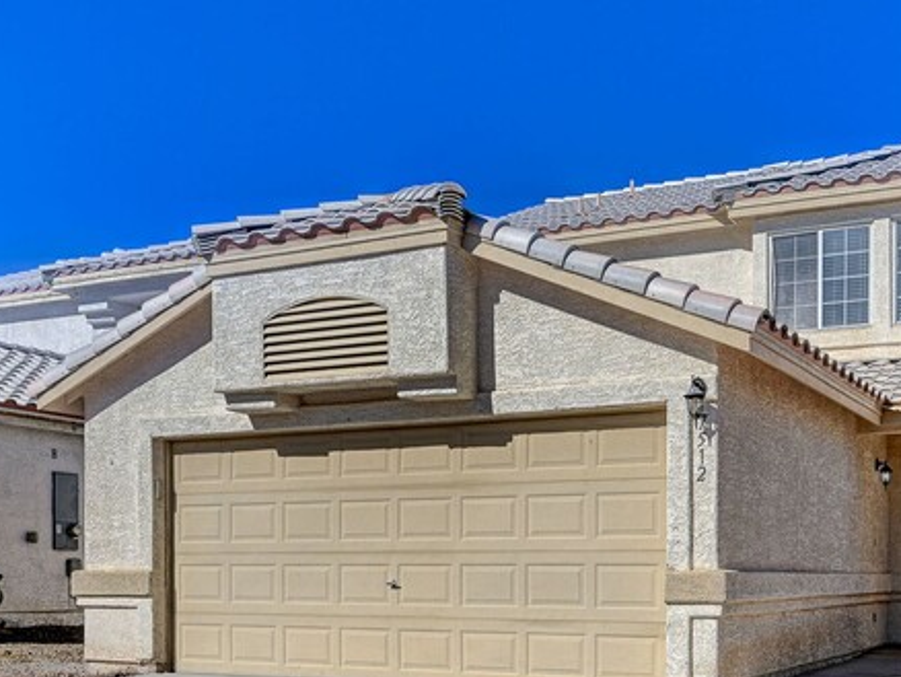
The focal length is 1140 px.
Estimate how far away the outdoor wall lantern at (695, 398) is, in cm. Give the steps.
Edge pixels: (695, 375), (696, 421)
Actual span ≈ 35.5 cm
Span in pixels = √((696 − 695)² + (421 − 375)²) = 46 px
Distance from the camera = focal length × actual span / span in pixels = 1140 × 35.5 / 46 = 879.8 cm
